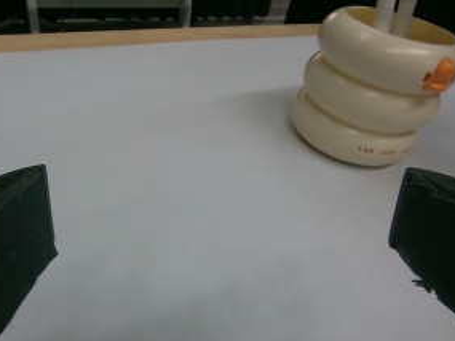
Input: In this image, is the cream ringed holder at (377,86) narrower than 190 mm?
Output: Yes
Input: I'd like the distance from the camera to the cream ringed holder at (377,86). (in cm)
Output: 23.3
